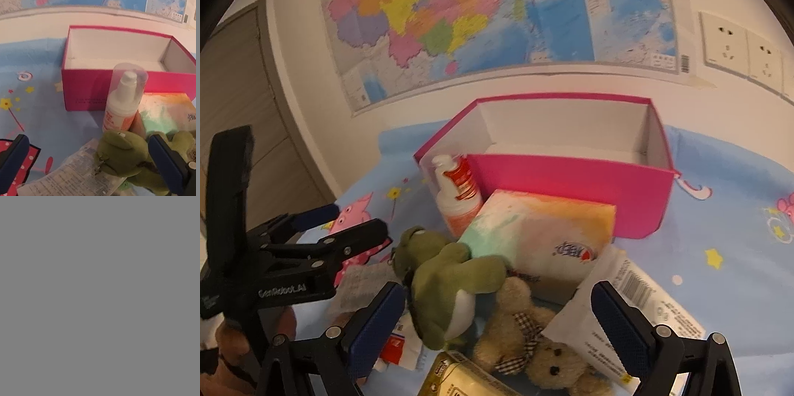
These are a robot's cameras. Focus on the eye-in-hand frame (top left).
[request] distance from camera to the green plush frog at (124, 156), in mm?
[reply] About 141 mm.
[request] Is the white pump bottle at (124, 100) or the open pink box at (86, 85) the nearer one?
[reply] The white pump bottle.
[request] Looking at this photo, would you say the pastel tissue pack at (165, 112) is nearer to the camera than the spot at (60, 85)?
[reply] Yes.
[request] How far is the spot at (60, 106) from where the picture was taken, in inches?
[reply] About 10.4 in.
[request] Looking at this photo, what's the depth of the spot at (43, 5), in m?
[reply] About 0.294 m.
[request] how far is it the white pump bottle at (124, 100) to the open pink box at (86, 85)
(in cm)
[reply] About 7.2 cm.
